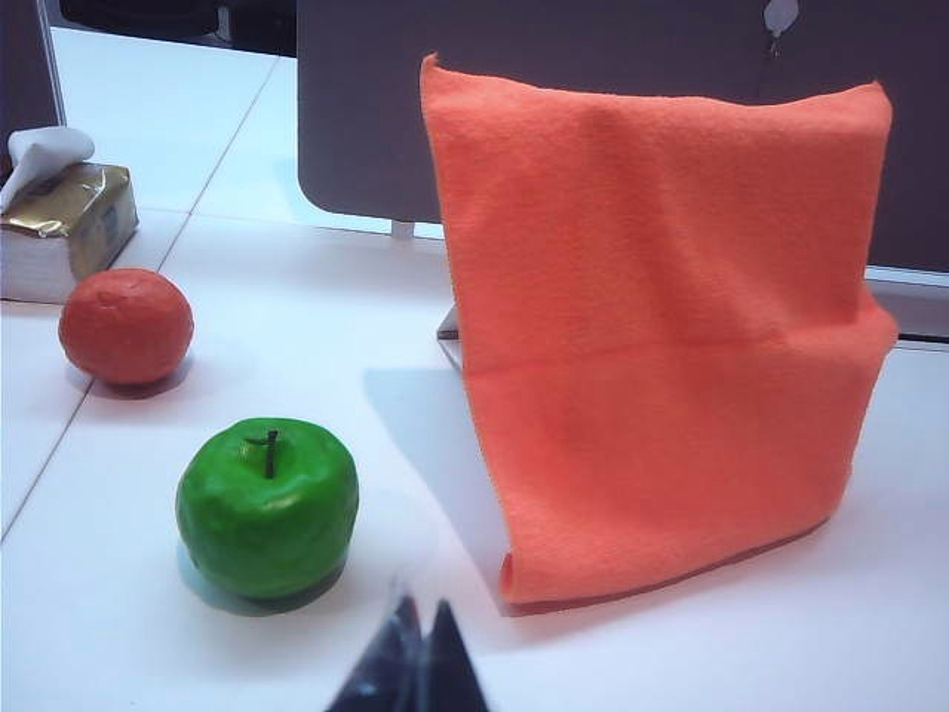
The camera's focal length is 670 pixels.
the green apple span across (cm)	8
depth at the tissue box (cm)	47
